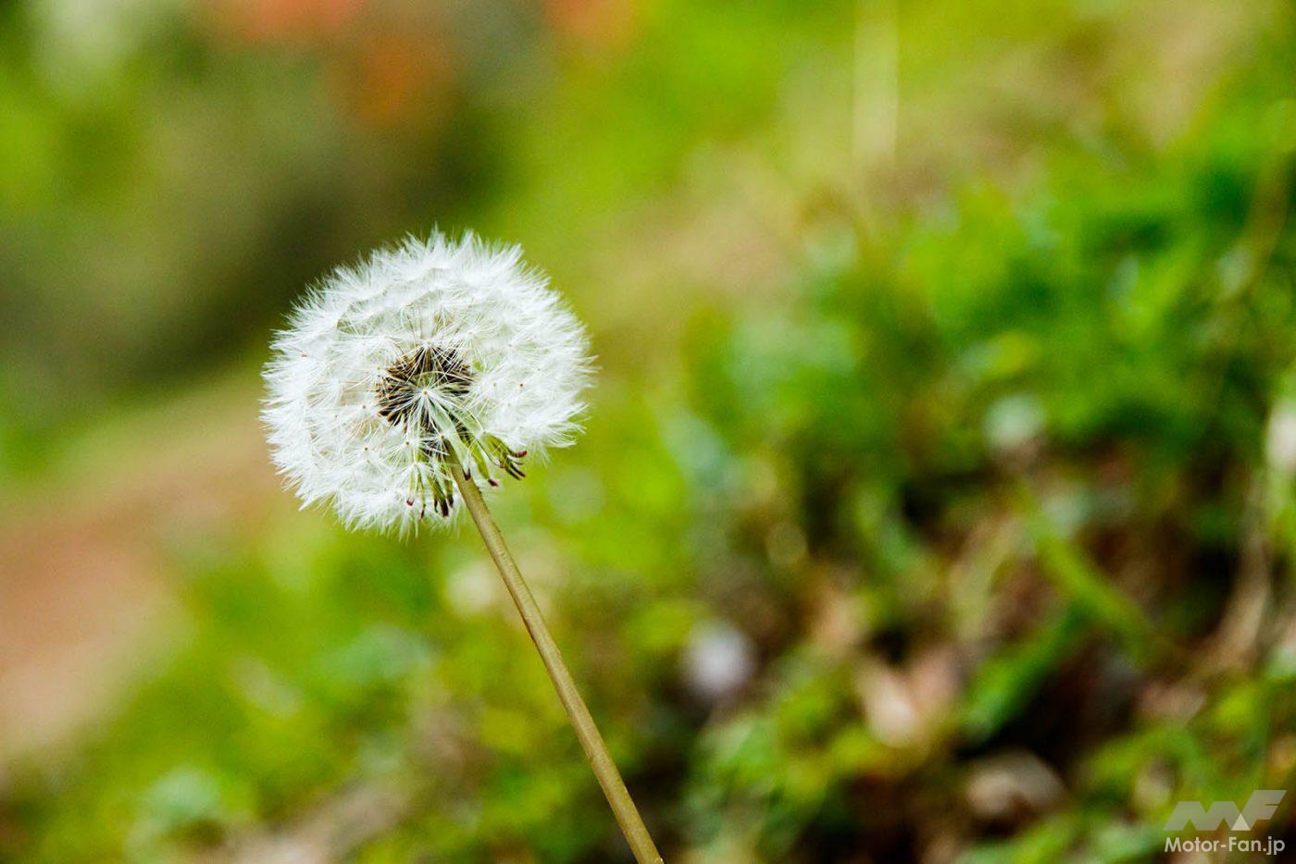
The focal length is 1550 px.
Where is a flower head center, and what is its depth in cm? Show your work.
Position in the image: (423, 385)
Opposite edges: (378, 405), (466, 363)
Apparent size = sqrt((466 - 378)^2 + (405 - 363)^2) = 98 px
True size: about 1.3 cm
Depth = focal length * true size / apparent size = 1550 * 1.3 / 98 = 20.6 cm
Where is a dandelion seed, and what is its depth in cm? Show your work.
Position in the image: (421, 378)
Opposite edges: (274, 453), (564, 306)
Apparent size = sqrt((564 - 274)^2 + (453 - 306)^2) = 325 px
True size: about 4.5 cm
Depth = focal length * true size / apparent size = 1550 * 4.5 / 325 = 21.5 cm
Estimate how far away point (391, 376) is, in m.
0.21
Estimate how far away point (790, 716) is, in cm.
30.8
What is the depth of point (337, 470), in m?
0.21
